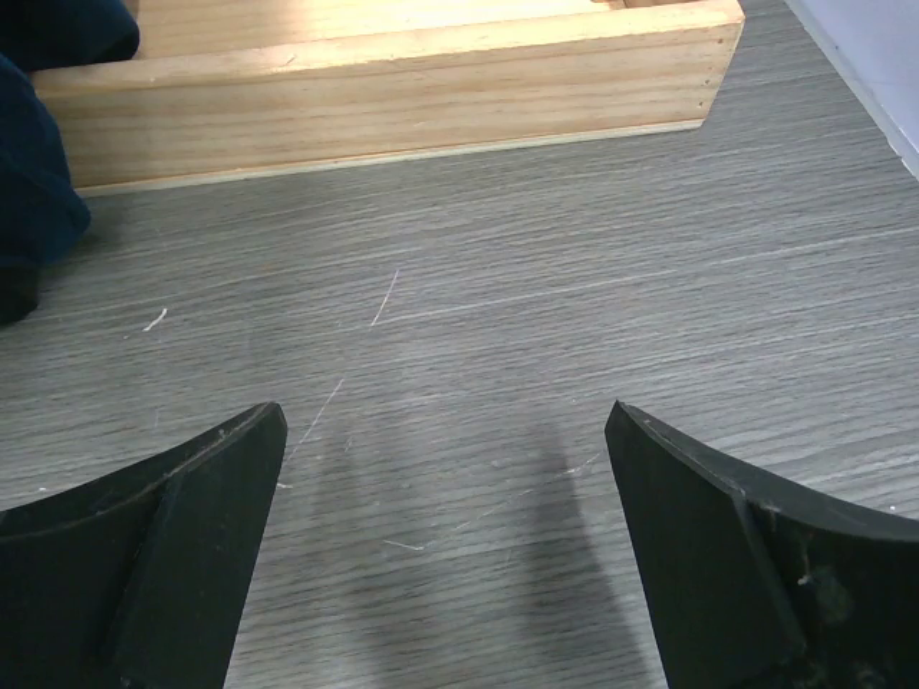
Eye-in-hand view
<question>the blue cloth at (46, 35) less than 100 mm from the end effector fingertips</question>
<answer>No.</answer>
